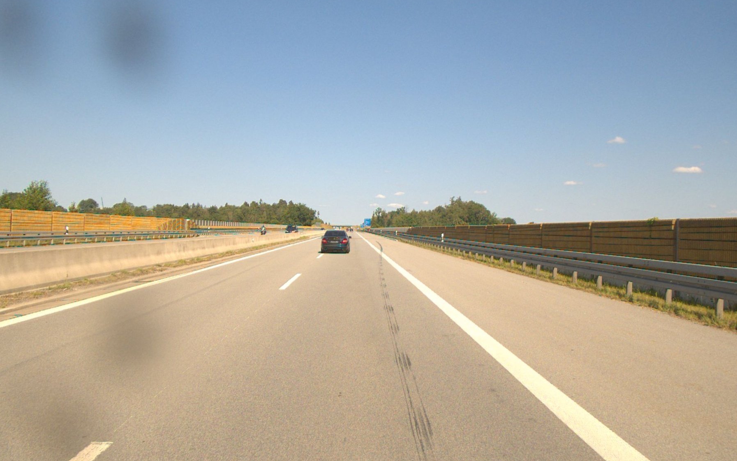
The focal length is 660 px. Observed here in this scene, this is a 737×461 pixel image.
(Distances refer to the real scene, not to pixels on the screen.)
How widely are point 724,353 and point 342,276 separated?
13.7 m

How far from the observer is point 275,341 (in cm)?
892

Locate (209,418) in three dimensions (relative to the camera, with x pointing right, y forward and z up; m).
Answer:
(-1.29, 5.43, -1.46)

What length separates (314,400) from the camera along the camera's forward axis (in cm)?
592

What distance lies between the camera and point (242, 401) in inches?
231

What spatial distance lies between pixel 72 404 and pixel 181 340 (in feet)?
10.9

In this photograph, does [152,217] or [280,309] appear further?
[152,217]

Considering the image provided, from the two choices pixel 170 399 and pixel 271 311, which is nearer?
pixel 170 399

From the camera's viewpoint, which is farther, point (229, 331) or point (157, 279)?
point (157, 279)

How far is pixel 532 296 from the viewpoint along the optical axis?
1566cm

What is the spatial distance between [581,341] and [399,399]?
413 cm

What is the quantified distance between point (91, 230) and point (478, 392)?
5687 cm

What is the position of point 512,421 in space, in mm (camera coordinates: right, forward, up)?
(1169, 5381, -1477)

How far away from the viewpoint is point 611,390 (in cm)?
644

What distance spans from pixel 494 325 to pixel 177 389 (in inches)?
232

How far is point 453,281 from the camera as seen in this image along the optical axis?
1969 centimetres

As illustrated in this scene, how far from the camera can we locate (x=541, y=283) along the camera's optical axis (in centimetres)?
1943

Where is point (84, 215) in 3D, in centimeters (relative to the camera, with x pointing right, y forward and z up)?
(-2384, 5595, 120)

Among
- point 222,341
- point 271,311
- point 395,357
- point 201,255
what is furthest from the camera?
point 201,255

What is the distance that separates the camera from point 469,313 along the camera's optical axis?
40.2 feet

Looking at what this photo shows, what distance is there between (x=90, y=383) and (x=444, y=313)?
705cm

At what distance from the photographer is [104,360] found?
7.74 m

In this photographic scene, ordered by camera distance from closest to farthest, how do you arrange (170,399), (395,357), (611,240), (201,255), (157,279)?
(170,399) < (395,357) < (157,279) < (611,240) < (201,255)
